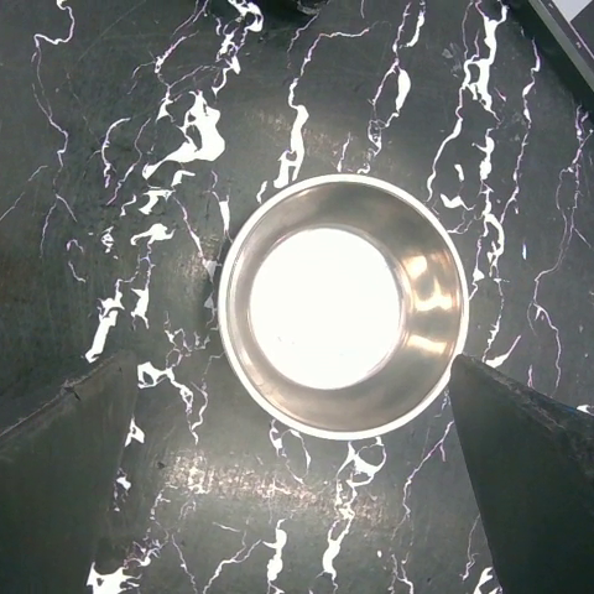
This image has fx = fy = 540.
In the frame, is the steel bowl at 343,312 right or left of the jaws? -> right
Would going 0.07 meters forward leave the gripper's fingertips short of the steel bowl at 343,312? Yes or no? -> yes
